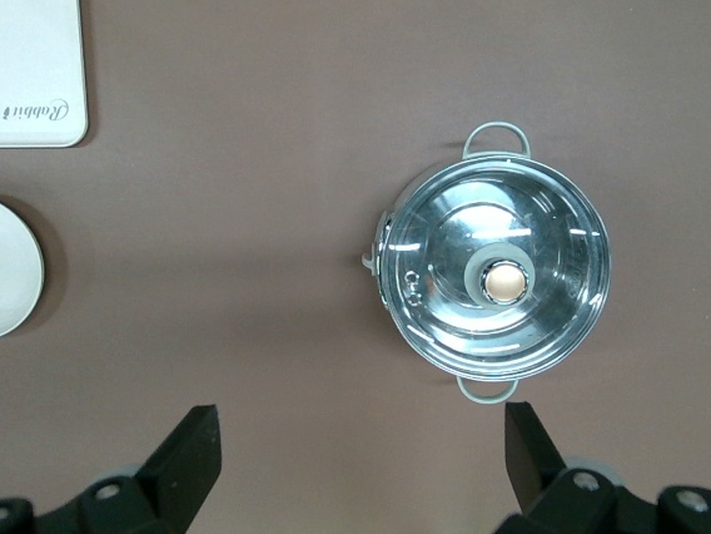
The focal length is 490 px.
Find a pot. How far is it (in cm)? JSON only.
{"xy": [487, 261], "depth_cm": 47.0}
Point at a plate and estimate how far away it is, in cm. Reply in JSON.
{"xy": [18, 263], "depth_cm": 64.7}
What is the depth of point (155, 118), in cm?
62.8
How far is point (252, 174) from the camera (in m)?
0.634
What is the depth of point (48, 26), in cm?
61.4
